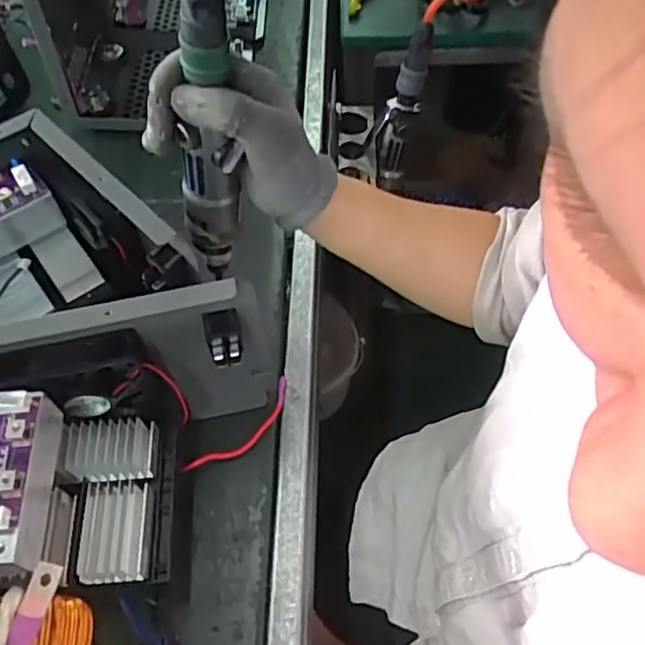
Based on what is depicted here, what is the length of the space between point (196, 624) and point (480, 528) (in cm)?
19.6

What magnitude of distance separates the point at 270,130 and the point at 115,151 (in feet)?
1.13

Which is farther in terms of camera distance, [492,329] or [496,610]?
[492,329]

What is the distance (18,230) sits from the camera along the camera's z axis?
1.624 ft

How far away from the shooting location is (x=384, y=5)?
0.85 metres

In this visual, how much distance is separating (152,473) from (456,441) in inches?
12.79

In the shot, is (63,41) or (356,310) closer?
(63,41)

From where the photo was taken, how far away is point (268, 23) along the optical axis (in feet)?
2.65

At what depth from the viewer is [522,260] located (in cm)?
43.9

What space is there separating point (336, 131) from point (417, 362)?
824 millimetres

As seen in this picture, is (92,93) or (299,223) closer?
(299,223)

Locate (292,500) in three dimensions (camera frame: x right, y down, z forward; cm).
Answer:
(-2.2, 13.2, 47.5)

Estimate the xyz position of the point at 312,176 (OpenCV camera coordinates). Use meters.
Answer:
(-0.006, -0.094, 0.416)

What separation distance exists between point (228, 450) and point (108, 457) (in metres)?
0.09

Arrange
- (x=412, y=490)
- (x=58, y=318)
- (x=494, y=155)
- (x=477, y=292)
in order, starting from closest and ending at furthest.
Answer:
(x=58, y=318) → (x=477, y=292) → (x=412, y=490) → (x=494, y=155)

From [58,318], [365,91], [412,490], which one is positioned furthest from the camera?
[365,91]

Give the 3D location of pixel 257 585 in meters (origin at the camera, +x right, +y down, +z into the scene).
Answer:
(-0.044, 0.179, 0.438)

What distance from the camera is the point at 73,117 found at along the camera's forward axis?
65.6 centimetres

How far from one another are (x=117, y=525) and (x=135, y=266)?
19.4cm

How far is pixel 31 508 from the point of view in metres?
0.43

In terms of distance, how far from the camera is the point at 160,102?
14.76 inches

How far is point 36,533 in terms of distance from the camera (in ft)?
1.40

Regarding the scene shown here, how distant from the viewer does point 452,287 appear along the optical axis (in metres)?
0.50
